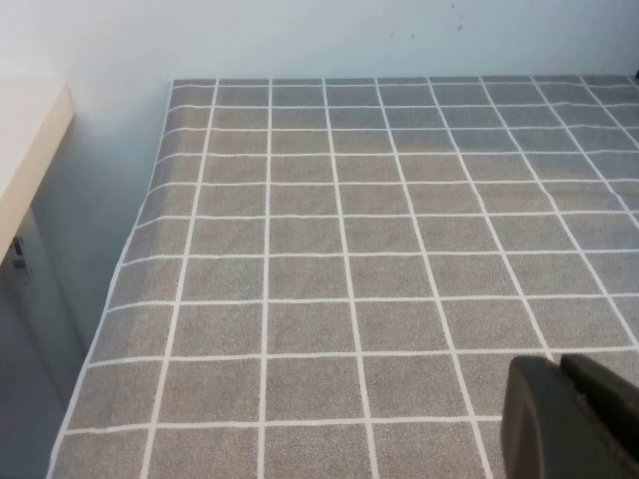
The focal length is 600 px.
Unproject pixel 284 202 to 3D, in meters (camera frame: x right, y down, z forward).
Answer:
(-0.023, -0.032, 0.429)

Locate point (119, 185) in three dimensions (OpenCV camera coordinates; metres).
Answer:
(-0.214, -0.068, 0.659)

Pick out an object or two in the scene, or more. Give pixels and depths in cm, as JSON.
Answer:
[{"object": "pale cabinet", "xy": [25, 150], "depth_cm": 48.6}]

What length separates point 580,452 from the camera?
0.077m

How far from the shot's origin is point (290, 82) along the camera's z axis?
0.586m

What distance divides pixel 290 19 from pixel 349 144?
14.7cm

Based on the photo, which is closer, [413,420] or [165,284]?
[413,420]

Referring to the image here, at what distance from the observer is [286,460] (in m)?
0.271

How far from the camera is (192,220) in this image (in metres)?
0.411

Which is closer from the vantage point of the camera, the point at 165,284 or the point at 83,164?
the point at 165,284

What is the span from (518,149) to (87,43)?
395mm

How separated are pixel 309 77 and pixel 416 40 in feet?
0.354

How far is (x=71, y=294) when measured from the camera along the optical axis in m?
0.759

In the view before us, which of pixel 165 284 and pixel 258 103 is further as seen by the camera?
pixel 258 103

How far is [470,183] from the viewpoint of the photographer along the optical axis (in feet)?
1.481

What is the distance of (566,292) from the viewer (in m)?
0.358

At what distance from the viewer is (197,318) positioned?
13.37 inches

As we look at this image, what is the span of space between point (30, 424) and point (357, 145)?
62.1 cm
